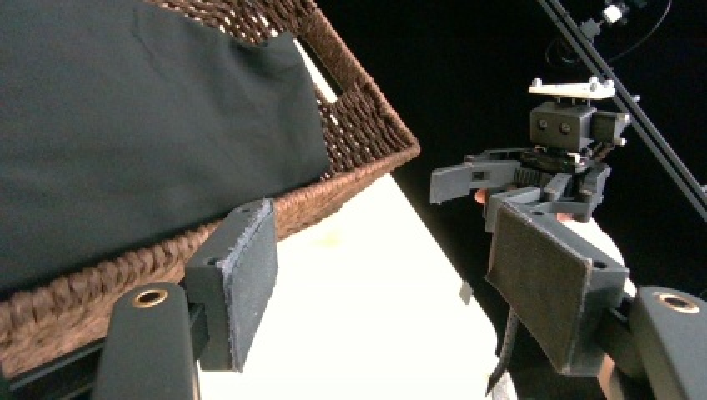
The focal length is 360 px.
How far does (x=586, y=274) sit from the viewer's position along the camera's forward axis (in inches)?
2.63

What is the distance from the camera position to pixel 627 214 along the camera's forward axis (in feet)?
3.58

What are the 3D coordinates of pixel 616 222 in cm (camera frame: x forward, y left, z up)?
(111.6, -81.5, -6.9)

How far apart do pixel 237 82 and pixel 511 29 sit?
1119 mm

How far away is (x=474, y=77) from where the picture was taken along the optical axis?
1.23 metres

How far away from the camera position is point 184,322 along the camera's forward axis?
2.26 inches

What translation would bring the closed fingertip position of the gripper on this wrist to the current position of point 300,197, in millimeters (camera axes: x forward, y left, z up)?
(66, 36, 9)

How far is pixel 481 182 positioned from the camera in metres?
0.29

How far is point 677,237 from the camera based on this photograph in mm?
1040

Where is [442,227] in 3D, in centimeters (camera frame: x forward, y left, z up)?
(131.4, -32.2, -9.9)

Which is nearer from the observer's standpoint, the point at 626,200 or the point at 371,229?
the point at 371,229

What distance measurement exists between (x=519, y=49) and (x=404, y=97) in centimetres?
42.3

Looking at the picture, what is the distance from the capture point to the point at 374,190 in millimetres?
510

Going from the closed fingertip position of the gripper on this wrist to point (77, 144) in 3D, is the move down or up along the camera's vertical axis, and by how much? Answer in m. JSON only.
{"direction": "up", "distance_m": 0.036}

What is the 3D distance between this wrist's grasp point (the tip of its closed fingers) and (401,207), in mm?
433

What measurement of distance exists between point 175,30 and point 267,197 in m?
0.14

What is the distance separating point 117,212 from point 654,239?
1.35 metres

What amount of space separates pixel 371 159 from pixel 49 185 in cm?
25.7

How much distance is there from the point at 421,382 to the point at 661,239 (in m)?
1.10

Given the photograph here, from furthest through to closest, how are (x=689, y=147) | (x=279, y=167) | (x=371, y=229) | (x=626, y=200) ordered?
(x=626, y=200)
(x=689, y=147)
(x=371, y=229)
(x=279, y=167)

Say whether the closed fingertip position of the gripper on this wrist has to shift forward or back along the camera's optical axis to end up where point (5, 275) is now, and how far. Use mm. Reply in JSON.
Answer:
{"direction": "forward", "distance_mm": 34}

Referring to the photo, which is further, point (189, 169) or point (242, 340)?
point (189, 169)

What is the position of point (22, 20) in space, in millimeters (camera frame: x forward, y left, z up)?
(188, 172, 93)

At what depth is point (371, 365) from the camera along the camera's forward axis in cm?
32.6

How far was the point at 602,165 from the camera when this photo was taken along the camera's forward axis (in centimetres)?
26.9

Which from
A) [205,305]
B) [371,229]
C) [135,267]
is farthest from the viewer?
[371,229]

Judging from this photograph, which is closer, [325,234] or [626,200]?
[325,234]
